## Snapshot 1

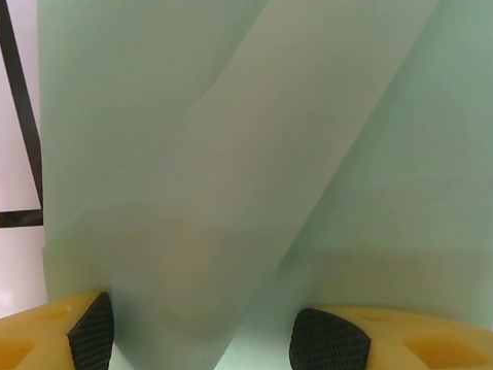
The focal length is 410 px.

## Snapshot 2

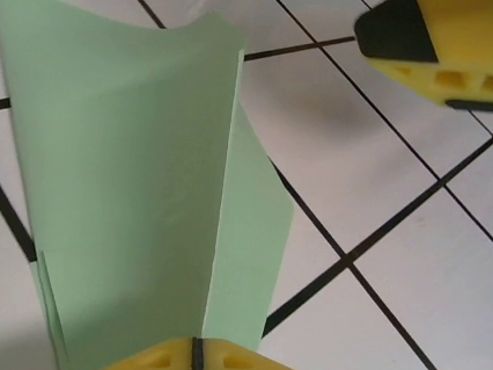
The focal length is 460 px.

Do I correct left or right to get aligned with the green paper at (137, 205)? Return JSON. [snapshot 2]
{"answer": "left"}
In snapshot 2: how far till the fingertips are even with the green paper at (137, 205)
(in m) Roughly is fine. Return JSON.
{"answer_m": 0.06}
